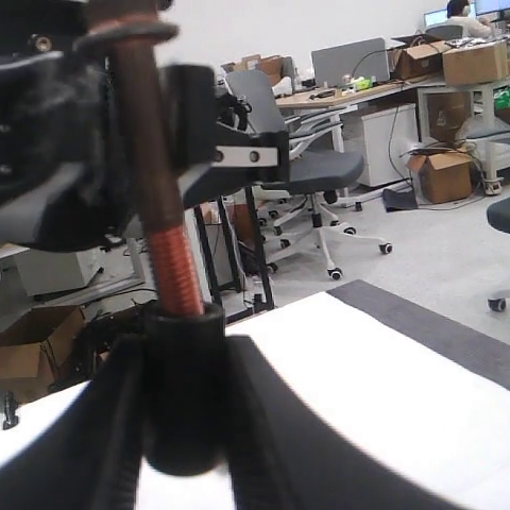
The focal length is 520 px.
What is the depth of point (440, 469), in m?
0.483
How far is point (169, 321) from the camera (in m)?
0.103
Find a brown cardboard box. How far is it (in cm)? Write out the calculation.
Location: (476, 64)
Opposite edges: (473, 46), (478, 83)
Size in pixels = sqrt((478 - 473)**2 + (83 - 46)**2) = 37 px
True size ~ 21.4 cm
Depth = focal length * true size / size in pixels = 520 * 21.4 / 37 = 300.8 cm
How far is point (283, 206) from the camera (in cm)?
352.0
